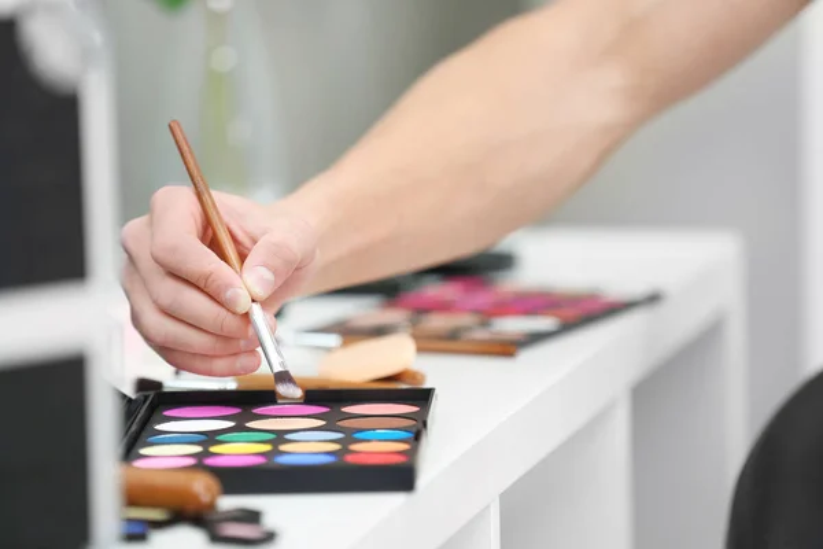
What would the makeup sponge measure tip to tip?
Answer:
5.7 centimeters
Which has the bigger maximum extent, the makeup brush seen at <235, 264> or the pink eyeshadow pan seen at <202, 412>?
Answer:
the makeup brush
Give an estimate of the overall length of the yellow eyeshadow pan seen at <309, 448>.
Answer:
3.0 centimeters
